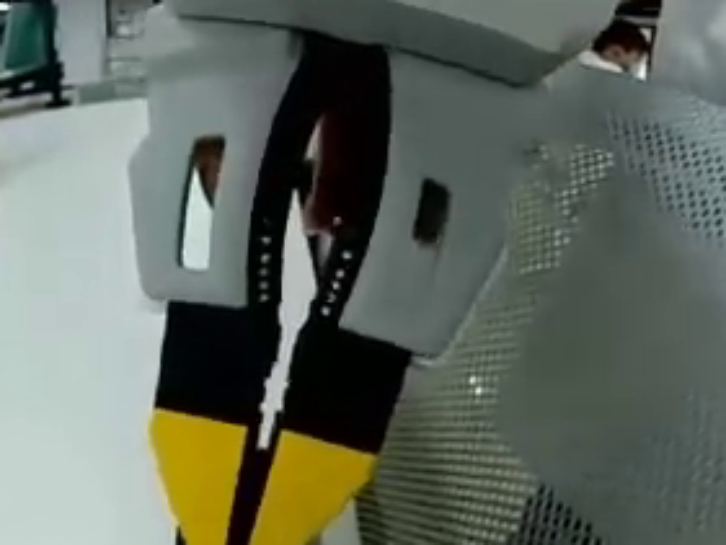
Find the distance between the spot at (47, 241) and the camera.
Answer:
0.364 m, roughly.
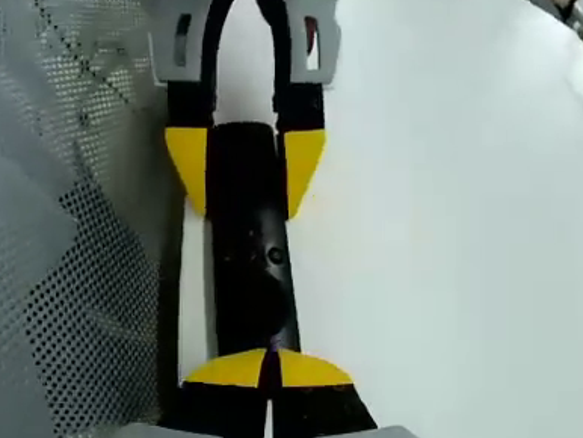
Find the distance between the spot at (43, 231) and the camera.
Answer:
0.125 m, roughly.
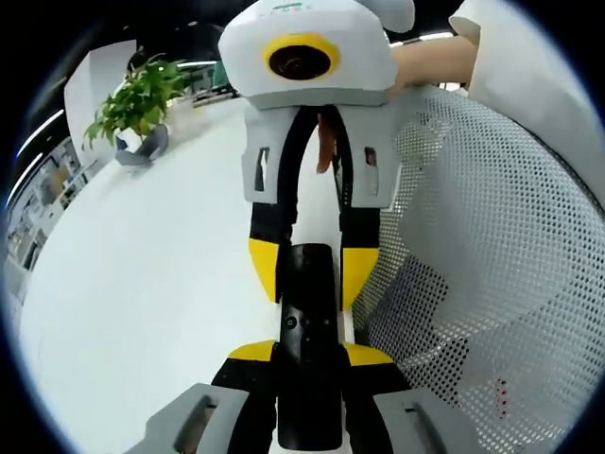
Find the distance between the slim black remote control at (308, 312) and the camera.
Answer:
0.119 m, roughly.
